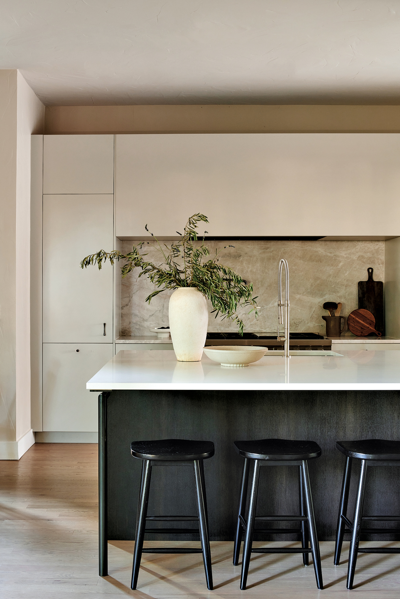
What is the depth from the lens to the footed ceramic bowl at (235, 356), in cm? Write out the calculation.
Edges: (203, 350), (267, 350)
Physical size across the view ≈ 31.0 cm
Apparent size = 267 − 203 = 64 px
Focal length ≈ 490 px
Depth = focal length × physical size / apparent size = 490 × 31.0 / 64 = 237.3 cm
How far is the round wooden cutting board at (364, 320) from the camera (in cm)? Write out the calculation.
Edges: (349, 314), (380, 335)
Physical size across the view ≈ 34.1 cm
Apparent size = √((380 − 349)² + (335 − 314)²) = 37 px
Depth = focal length × physical size / apparent size = 490 × 34.1 / 37 = 451.6 cm
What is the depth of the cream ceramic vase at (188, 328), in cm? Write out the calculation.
Edges: (188, 287), (188, 361)
Physical size across the view ≈ 36.9 cm
Apparent size = 361 − 287 = 74 px
Depth = focal length × physical size / apparent size = 490 × 36.9 / 74 = 244.3 cm
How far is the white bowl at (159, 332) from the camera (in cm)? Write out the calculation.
Edges: (150, 331), (169, 329)
Physical size across the view ≈ 16.9 cm
Apparent size = √((169 − 150)² + (331 − 329)²) = 19 px
Depth = focal length × physical size / apparent size = 490 × 16.9 / 19 = 435.8 cm
